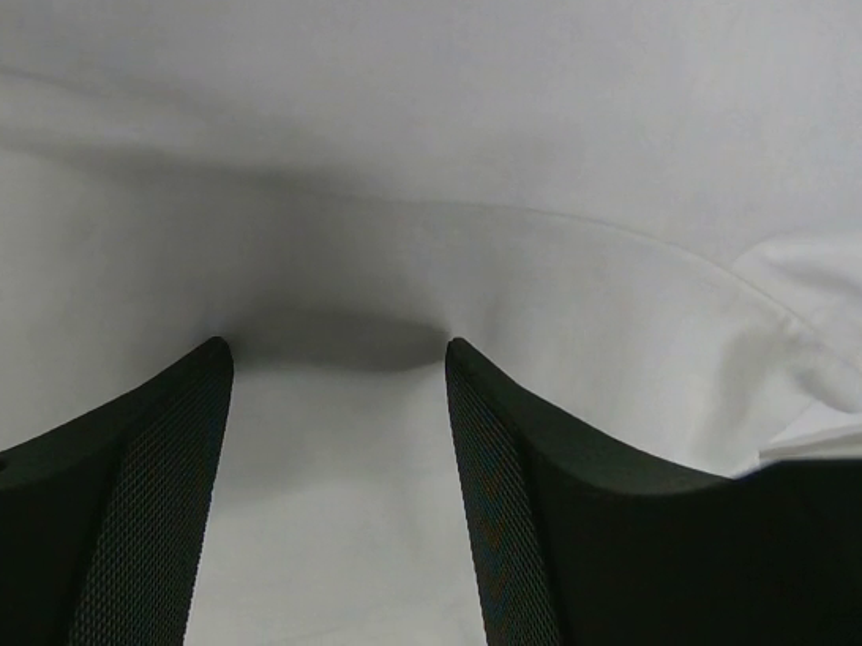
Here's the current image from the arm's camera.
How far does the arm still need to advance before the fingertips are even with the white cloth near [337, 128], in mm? 31
